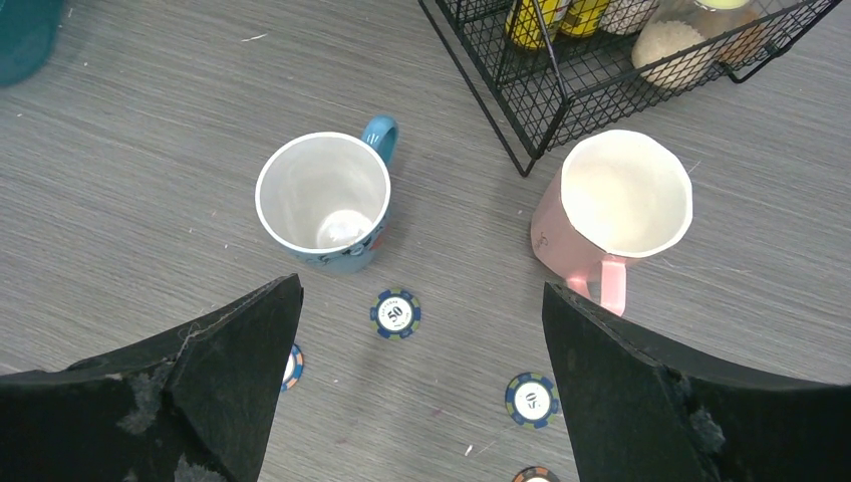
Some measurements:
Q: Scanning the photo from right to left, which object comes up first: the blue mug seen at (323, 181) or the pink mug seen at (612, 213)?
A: the pink mug
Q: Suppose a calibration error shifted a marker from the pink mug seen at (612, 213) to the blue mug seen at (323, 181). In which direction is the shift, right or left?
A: left
